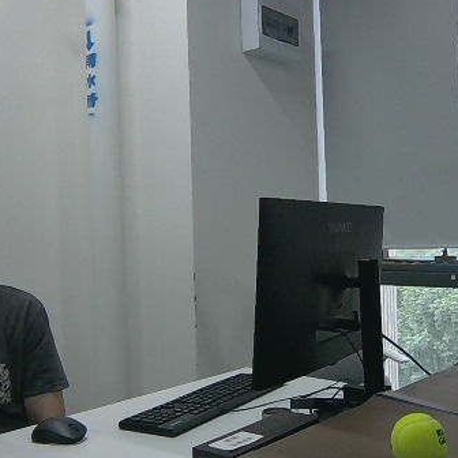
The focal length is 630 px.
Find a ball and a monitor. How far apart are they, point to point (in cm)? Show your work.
Ball: pixel (420, 447), depth ≈ 73.0 cm
Monitor: pixel (321, 248), depth ≈ 119.4 cm
Gap across the image ≈ 25.4 cm
Depth gap = 119.4 - 73.0 = 46.4 cm
Straight-line distance = √(gap across the image² + depth gap²) = √(25.4² + 46.4²) = 52.9 cm
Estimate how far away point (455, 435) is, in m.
0.88
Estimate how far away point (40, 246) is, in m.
2.50
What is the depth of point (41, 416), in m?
1.34
